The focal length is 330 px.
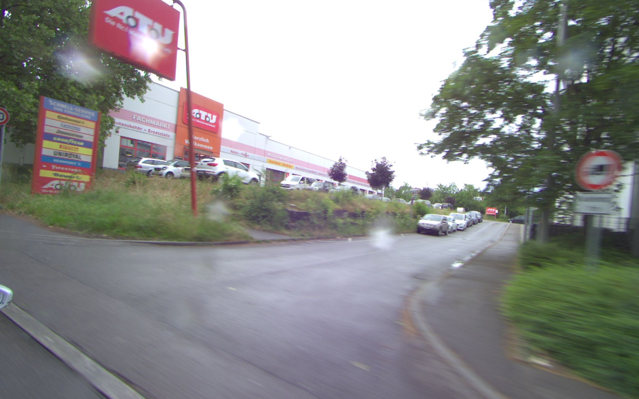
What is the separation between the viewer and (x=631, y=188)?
1543cm

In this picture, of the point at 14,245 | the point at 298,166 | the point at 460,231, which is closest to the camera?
the point at 14,245

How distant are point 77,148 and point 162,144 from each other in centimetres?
1681

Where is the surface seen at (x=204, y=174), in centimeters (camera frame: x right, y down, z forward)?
(-661, -187, 1865)

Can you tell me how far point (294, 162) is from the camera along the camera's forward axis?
4578 cm

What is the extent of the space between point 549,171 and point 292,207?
31.0 ft

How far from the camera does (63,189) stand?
1176 cm

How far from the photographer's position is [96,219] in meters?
8.55

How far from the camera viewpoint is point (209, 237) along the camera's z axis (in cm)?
903

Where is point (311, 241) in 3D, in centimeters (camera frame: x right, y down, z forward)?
(-39, 124, 1275)

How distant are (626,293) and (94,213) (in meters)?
11.4

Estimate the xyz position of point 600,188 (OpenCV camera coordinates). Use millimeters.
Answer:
(4175, -290, 4896)

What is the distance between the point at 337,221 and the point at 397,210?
10358 millimetres

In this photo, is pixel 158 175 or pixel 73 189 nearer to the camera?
pixel 73 189

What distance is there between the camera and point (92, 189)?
1345cm

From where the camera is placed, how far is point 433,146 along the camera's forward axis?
1287 cm

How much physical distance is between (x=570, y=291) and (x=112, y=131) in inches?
1158

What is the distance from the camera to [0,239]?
21.1 feet

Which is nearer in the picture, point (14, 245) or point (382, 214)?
point (14, 245)

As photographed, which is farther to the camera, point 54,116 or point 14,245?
point 54,116

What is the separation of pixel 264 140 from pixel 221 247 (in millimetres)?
32749

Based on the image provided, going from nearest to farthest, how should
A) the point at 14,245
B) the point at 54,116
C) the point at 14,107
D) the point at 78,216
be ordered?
the point at 14,245
the point at 78,216
the point at 54,116
the point at 14,107

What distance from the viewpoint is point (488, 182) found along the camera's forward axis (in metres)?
14.6
